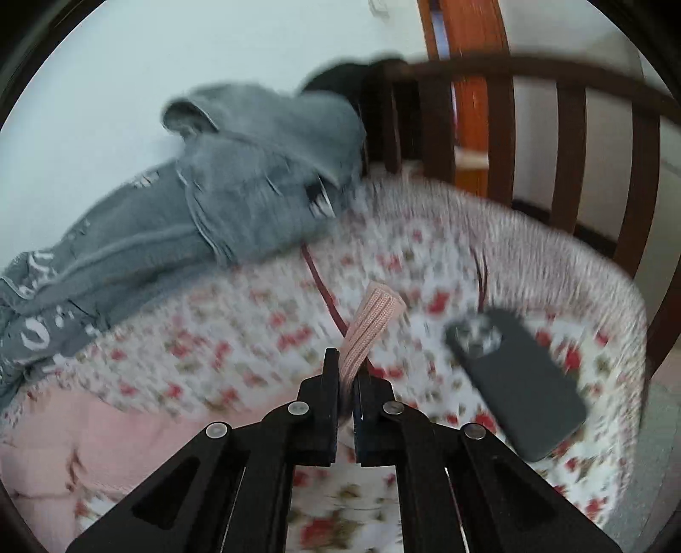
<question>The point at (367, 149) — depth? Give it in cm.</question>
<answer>53.9</answer>
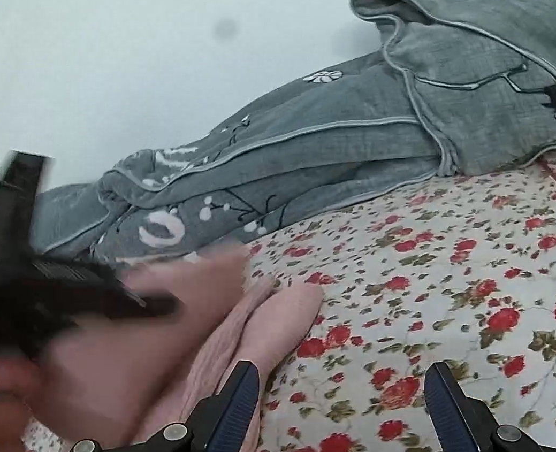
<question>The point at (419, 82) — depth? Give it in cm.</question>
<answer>39.7</answer>
